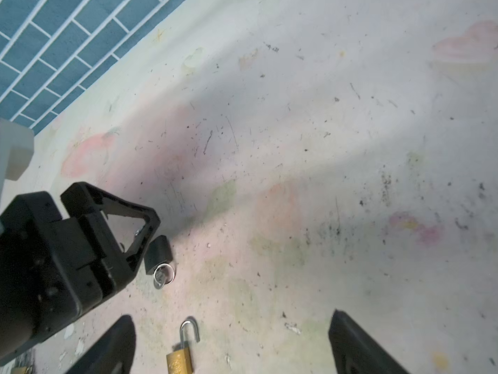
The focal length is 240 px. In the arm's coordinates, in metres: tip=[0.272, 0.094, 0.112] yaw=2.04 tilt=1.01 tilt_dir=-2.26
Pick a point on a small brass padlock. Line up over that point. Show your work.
Small brass padlock: pixel (177, 363)
Going straight down, the gripper lands at: (302, 316)
Error right in the image: about -0.109 m
Error up in the image: about -0.036 m
Image right, in the arm's axes = (cos(yaw), sin(yaw)) = (cos(2.04), sin(2.04)) = (-0.452, 0.892)
Image up, in the arm's axes = (-sin(yaw), cos(yaw)) = (-0.892, -0.452)
Move = error right * image right + error up * image up = -0.109 * (-0.452, 0.892) + (-0.036) * (-0.892, -0.452) = (0.081, -0.081) m
Target = tip + move = (0.272, 0.094) + (0.081, -0.081) = (0.353, 0.013) m
Length of the move = sqrt(0.081^2 + (-0.081)^2) = 0.115 m
Lined up already (within 0.02 m)? 0.115 >= 0.02, so no
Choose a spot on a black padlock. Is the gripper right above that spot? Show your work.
Black padlock: pixel (158, 255)
Going straight down, the gripper lands at: (302, 316)
Error right in the image: about -0.139 m
Error up in the image: about 0.050 m
Image right, in the arm's axes = (cos(yaw), sin(yaw)) = (cos(2.04), sin(2.04)) = (-0.452, 0.892)
Image up, in the arm's axes = (-sin(yaw), cos(yaw)) = (-0.892, -0.452)
Move = error right * image right + error up * image up = -0.139 * (-0.452, 0.892) + 0.050 * (-0.892, -0.452) = (0.018, -0.147) m
Target = tip + move = (0.272, 0.094) + (0.018, -0.147) = (0.290, -0.053) m
Length of the move = sqrt(0.018^2 + (-0.147)^2) = 0.148 m
Lined up (within 0.02 m)? 0.148 >= 0.02, so no
